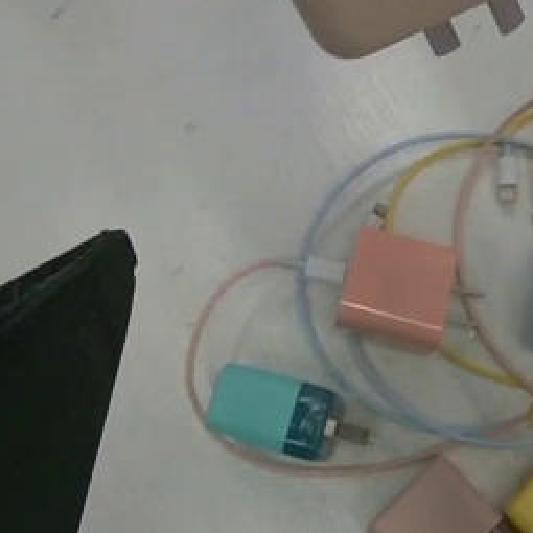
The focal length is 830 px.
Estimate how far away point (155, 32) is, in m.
0.405
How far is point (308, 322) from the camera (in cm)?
35.0
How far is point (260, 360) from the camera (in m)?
0.347
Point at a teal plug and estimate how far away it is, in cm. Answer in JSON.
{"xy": [283, 414], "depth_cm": 30.0}
